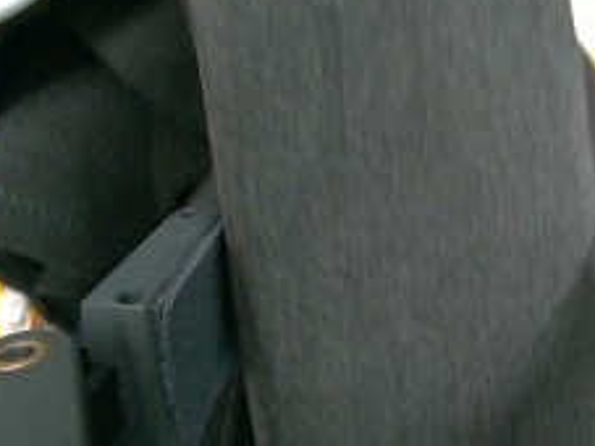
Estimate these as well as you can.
(1) Which object has the greater depth, the dark cloth near [391, 119] or the spot at pixel [145, 61]?
Solution: the spot at pixel [145, 61]
(2) Give me the range from the camera to the spot at pixel [520, 32]. A rough figure will do. Don't use digits.
Solution: eight centimetres
(3) Give the depth of the spot at pixel [491, 297] relative to the camera. A rough figure will do. Don't use digits.
Solution: nine centimetres
(4) How far is the spot at pixel [373, 216] from me, looking through this camera? A rough figure will do. Don't use digits.
Solution: nine centimetres
(5) What's the camera depth reading for the spot at pixel [436, 121]? A rough figure will do. Don't use digits.
Solution: eight centimetres
(6) The spot at pixel [567, 45] is how far from the camera? A rough figure will do. Don't use digits.
Solution: nine centimetres
